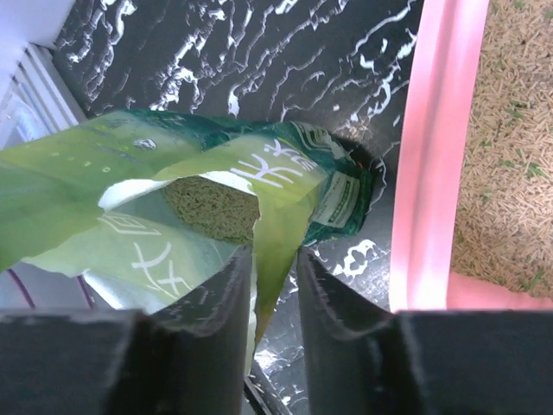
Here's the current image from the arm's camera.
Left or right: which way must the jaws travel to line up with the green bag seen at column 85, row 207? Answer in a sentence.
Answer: The lateral correction needed for the green bag seen at column 85, row 207 is to the left.
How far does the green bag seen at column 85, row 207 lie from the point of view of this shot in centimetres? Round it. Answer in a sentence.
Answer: The distance from the camera to the green bag seen at column 85, row 207 is 18 cm.
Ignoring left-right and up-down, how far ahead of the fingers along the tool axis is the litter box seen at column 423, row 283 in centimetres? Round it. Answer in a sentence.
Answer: Only counting the approach direction, the litter box seen at column 423, row 283 is forward of the fingertip plane by 2 cm.
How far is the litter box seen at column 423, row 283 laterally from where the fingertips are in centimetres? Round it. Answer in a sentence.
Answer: The left-right offset of the litter box seen at column 423, row 283 with respect to the end effector is 9 cm right.
